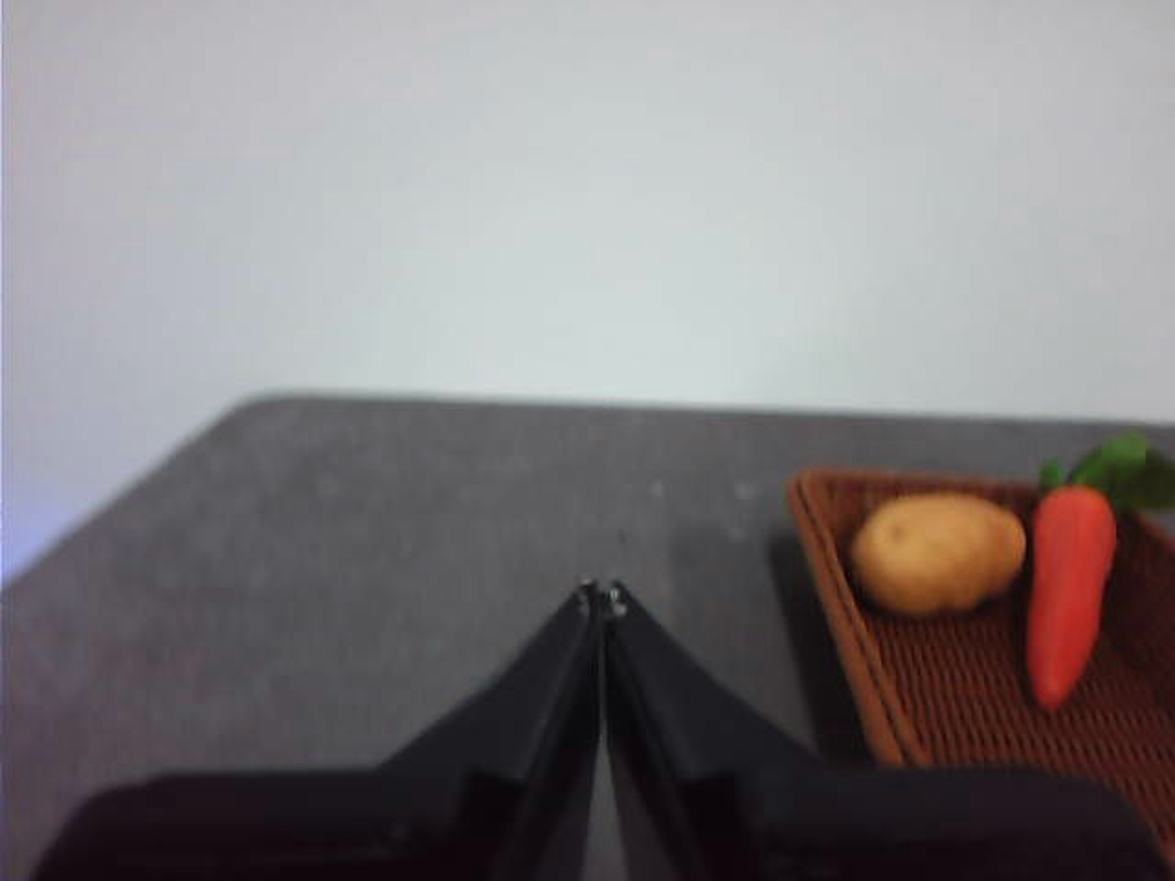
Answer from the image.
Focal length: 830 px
### Am I right that the potato is wider than 4 inches?
(1) Yes
(2) No
2

### What length does the potato have?
(1) 3 inches
(2) 6 inches
1

